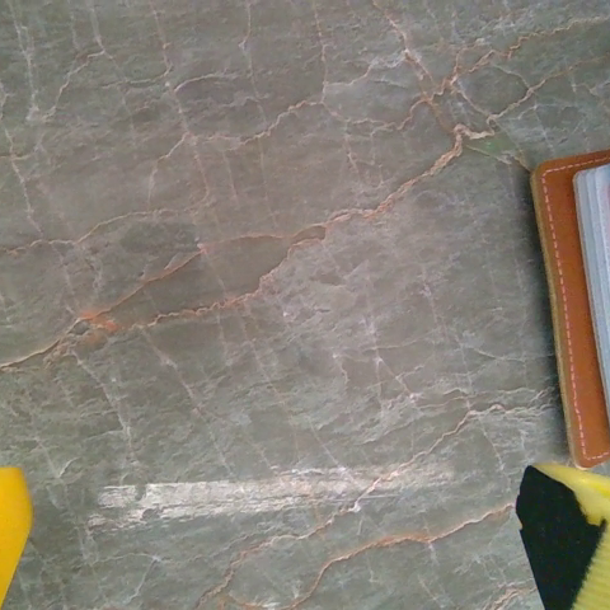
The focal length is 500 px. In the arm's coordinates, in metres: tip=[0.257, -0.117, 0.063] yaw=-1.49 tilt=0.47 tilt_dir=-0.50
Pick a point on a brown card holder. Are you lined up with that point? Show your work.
Brown card holder: pixel (591, 447)
Where the gripper would land: (222, 414)
Gap right in the image ≈ 0.124 m
Gap up in the image ≈ -0.019 m
Image right, in the arm's axes = (cos(yaw), sin(yaw)) = (cos(-1.49), sin(-1.49)) = (0.081, -0.997)
Image up, in the arm's axes = (-sin(yaw), cos(yaw)) = (0.997, 0.081)
Move = gap right · image right + gap up · image up = 0.124 · (0.081, -0.997) + (-0.019) · (0.997, 0.081) = (-0.009, -0.125) m
Goal = tip + move = (0.257, -0.117) + (-0.009, -0.125) = (0.248, -0.242) m
Length of the move = √((-0.009)² + (-0.125)²) = 0.125 m
Lined up (within 0.02 m)? 0.125 ≥ 0.02, so no
